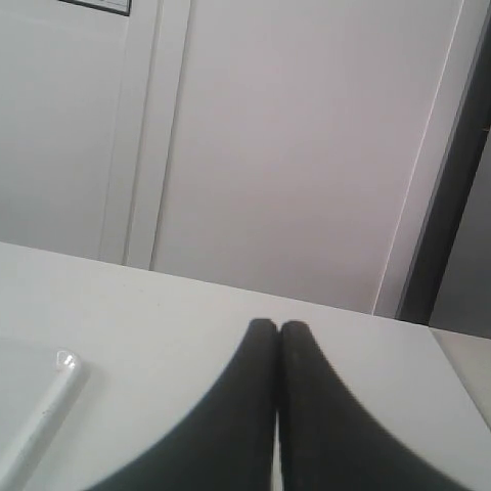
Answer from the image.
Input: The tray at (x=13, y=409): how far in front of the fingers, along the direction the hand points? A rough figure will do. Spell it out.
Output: twenty-four centimetres
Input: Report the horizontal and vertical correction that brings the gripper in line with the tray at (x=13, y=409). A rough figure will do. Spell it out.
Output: left by twenty-two centimetres / down by twenty-two centimetres
